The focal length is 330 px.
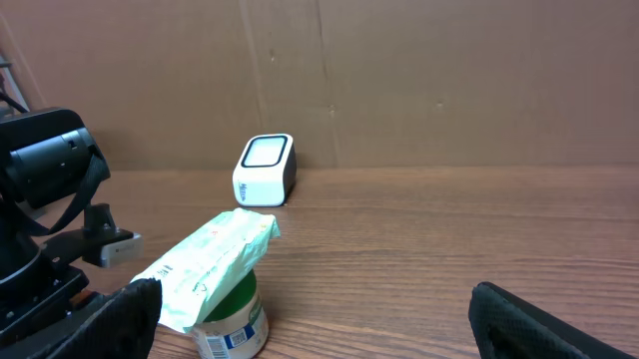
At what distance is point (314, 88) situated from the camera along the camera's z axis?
601 mm

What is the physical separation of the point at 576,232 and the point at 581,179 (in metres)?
0.153

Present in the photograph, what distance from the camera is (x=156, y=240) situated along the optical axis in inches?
19.36

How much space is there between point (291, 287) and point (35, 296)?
0.731ft

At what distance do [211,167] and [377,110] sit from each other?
0.404 metres

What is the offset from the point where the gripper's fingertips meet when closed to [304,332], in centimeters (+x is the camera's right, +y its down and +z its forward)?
(-1.2, 11.2, 21.2)

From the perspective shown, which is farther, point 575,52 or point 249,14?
point 249,14

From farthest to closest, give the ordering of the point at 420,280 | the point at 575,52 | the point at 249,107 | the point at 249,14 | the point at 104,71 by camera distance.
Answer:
the point at 104,71 → the point at 249,107 → the point at 249,14 → the point at 575,52 → the point at 420,280

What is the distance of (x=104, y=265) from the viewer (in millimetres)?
301

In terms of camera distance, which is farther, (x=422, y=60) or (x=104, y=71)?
(x=104, y=71)

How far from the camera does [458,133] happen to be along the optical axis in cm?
56.1

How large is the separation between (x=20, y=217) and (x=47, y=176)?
0.142 feet

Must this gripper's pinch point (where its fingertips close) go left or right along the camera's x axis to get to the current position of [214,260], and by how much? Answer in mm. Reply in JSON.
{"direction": "left", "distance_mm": 79}

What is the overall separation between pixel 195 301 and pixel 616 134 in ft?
2.069

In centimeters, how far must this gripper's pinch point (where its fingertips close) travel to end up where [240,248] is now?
17.5

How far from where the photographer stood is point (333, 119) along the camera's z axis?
616mm

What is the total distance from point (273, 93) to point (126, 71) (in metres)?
0.348

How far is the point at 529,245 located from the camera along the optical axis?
37.2cm

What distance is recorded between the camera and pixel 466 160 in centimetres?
57.7

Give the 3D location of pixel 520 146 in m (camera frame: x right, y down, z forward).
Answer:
(0.344, -0.054, 0.541)

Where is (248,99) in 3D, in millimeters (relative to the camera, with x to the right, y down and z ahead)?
(-137, -159, 648)

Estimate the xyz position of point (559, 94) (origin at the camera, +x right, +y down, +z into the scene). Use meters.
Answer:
(0.375, -0.130, 0.494)

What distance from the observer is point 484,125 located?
1.784 feet

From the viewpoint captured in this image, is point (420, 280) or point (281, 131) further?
point (281, 131)

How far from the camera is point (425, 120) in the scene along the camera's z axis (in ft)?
1.862

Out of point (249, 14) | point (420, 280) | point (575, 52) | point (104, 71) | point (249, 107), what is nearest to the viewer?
point (420, 280)

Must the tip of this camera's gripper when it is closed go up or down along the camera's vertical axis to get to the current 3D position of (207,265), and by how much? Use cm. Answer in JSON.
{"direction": "down", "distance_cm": 3.2}
